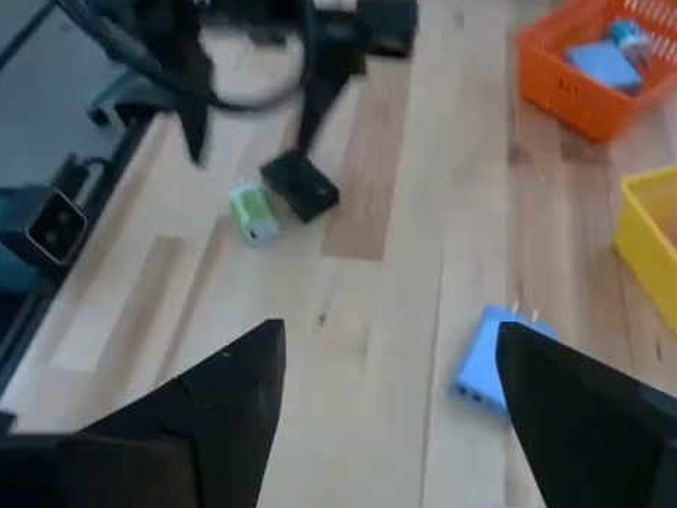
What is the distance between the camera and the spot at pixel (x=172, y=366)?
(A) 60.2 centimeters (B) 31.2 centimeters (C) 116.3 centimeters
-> B
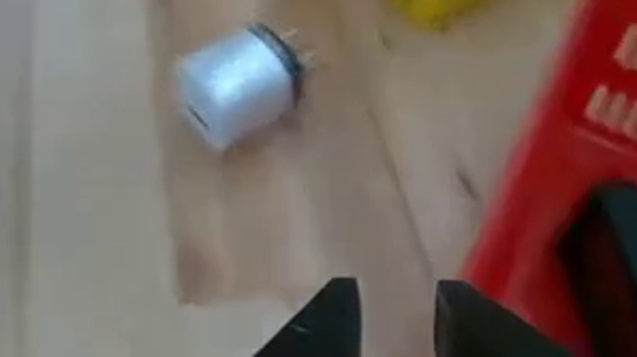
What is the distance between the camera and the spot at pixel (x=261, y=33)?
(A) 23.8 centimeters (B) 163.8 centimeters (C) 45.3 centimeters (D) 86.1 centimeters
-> A
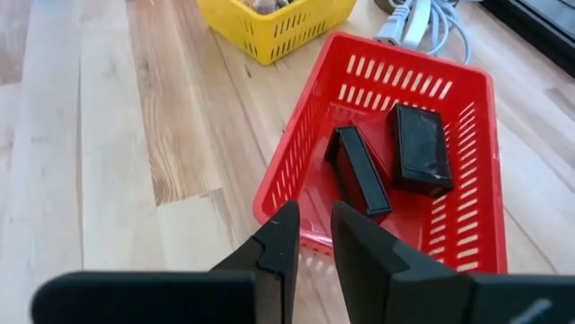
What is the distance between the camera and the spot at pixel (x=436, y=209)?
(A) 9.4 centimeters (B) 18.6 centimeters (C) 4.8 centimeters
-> B
